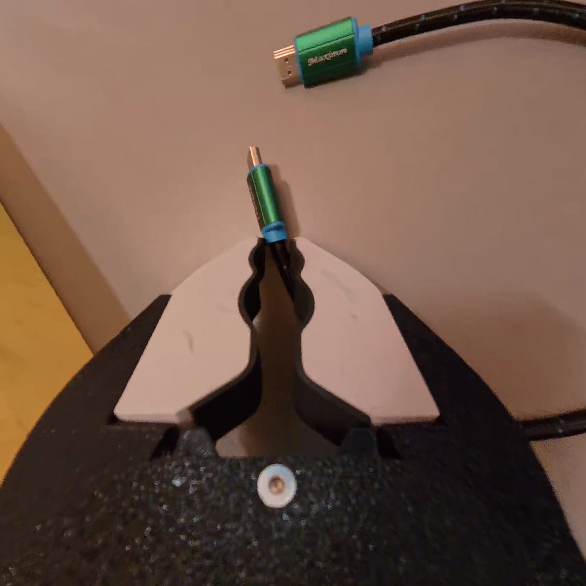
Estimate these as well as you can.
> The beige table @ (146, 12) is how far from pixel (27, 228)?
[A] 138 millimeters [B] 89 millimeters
A
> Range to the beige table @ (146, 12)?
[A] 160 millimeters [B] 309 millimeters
A
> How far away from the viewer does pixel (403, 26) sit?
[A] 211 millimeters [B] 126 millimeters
B
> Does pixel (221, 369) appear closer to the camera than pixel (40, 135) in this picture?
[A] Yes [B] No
A
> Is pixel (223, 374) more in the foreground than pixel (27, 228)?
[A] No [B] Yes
B
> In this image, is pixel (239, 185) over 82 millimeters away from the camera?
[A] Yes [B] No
A
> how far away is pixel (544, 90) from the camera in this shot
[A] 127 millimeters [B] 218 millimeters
A
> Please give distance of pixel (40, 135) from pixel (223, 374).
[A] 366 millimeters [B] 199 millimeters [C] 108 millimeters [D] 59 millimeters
B
